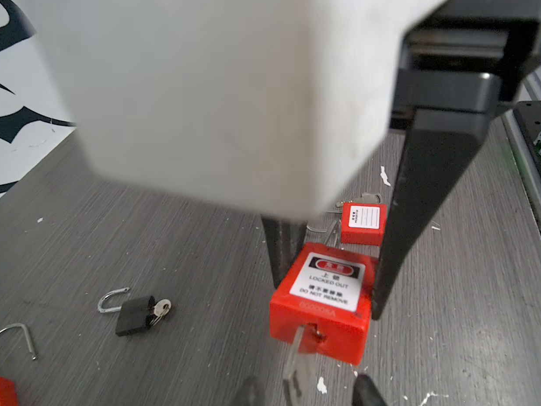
Q: Would a ruler show the red padlock at (322,296) as wider than 2.6 centimetres? Reply YES or NO.
A: YES.
